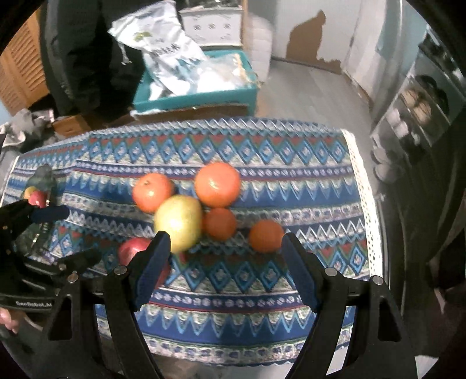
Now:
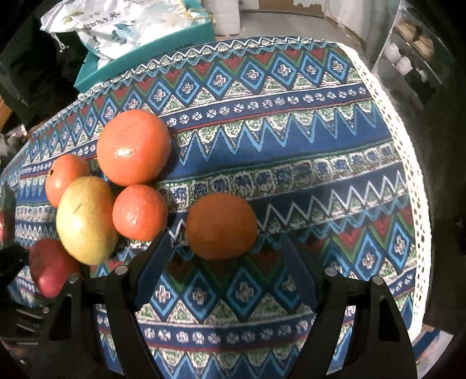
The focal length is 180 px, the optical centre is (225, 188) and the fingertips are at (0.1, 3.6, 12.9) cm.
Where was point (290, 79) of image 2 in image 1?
[308, 158]
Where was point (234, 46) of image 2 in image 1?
[278, 127]
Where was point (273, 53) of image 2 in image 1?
[301, 138]
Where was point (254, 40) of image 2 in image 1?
[290, 123]
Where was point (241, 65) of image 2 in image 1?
[281, 143]
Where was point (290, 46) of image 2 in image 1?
[312, 134]
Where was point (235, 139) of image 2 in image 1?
[273, 191]
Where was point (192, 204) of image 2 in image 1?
[245, 224]
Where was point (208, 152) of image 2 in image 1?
[258, 196]
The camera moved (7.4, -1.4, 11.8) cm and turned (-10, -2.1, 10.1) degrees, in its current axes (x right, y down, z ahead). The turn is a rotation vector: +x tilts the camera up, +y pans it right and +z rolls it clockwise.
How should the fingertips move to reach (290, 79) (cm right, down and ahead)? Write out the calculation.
Same point in image 1: (308, 158)
Lens distortion: too large to triangulate
Depth ≈ 15.8 cm
Right of the camera ≈ 6.9 cm
Down from the camera ≈ -11.7 cm
From the fingertips = (right, down, depth) - fingertips = (6.9, -11.7, 15.8) - (0.1, 3.6, 12.9) = (6.8, -15.3, 2.9) cm
Would the fingertips close on that exact spot? no
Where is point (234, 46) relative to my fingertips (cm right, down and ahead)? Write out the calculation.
Same point in image 1: (278, 127)
Lens distortion: too large to triangulate
Depth ≈ 16.6 cm
Right of the camera ≈ 1.1 cm
Down from the camera ≈ -17.0 cm
From the fingertips = (right, down, depth) - fingertips = (1.1, -17.0, 16.6) - (0.1, 3.6, 12.9) = (1.0, -20.6, 3.7) cm
Would the fingertips close on that exact spot? no
